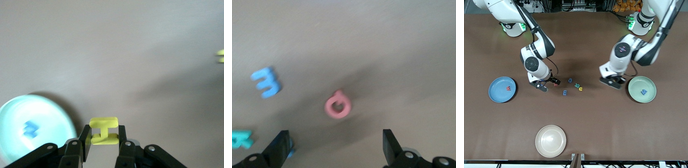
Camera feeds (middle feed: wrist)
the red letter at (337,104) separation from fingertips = 2 in
